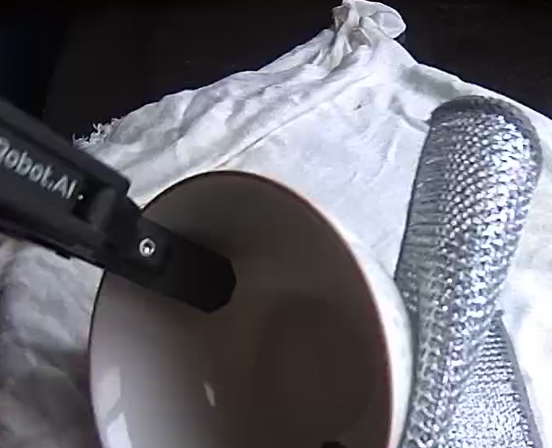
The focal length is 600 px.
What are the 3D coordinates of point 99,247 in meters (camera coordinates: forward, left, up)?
(0.144, 0.043, -0.005)

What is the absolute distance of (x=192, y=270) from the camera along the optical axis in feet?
0.543

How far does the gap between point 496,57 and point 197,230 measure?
0.329 metres

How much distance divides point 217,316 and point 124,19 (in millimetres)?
443

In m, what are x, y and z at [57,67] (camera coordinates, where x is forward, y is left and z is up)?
(0.480, 0.187, 0.136)

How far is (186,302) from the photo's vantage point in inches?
6.58

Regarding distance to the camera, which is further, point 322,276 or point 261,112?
point 261,112

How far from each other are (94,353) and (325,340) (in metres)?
0.069

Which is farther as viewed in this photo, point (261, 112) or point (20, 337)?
point (261, 112)

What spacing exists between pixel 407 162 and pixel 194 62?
19.9cm

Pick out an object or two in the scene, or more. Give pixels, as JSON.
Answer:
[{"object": "mesh", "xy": [473, 231]}]

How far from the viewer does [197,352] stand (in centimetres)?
17.6

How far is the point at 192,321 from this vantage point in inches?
6.98

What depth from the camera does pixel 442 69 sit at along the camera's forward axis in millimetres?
402

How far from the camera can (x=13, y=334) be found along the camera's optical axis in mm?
263

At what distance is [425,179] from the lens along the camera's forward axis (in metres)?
0.149

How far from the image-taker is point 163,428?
0.169 metres
